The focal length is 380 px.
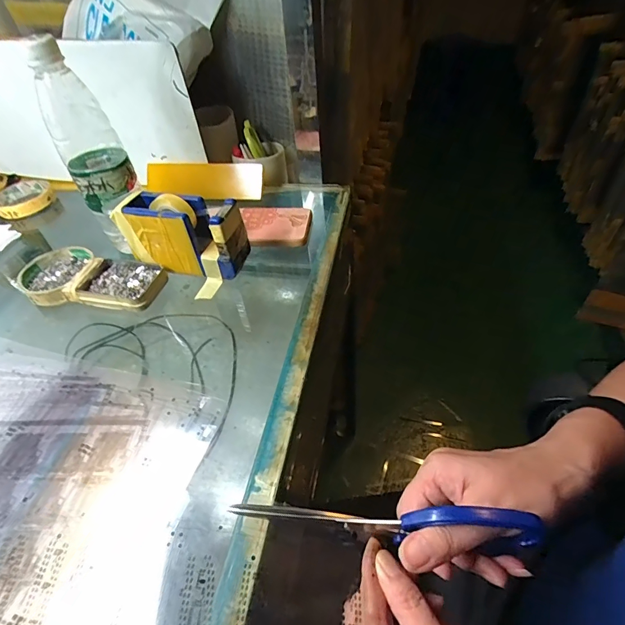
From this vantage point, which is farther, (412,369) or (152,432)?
(412,369)

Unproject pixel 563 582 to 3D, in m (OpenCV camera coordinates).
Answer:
(0.180, 0.194, 0.273)

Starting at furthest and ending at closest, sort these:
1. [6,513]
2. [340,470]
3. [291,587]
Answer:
[340,470]
[291,587]
[6,513]

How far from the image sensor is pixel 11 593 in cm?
23.1

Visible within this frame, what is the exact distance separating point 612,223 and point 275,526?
1.281 m

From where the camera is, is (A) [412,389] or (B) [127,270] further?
(A) [412,389]

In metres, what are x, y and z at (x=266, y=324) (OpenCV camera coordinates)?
(-0.076, 0.020, 0.619)

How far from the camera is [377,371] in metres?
1.192

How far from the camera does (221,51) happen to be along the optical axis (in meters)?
0.577

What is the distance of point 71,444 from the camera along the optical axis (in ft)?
1.019

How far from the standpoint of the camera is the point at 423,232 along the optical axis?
1.658 m

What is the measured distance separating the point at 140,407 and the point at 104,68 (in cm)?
45.7

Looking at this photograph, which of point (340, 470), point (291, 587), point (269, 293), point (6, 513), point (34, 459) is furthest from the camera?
point (340, 470)

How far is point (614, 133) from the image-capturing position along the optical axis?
117.9cm

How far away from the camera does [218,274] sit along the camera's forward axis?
0.434 m

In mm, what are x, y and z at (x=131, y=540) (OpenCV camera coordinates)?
(-119, 150, 249)

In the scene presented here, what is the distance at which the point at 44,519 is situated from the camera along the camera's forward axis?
0.885 ft

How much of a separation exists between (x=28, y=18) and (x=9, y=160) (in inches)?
9.36

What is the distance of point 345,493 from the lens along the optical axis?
1.074 metres

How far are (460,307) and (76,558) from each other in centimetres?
187.3

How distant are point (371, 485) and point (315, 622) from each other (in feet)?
2.249

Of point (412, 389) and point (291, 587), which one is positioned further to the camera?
point (412, 389)

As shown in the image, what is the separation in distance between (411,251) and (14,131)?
1.458 metres
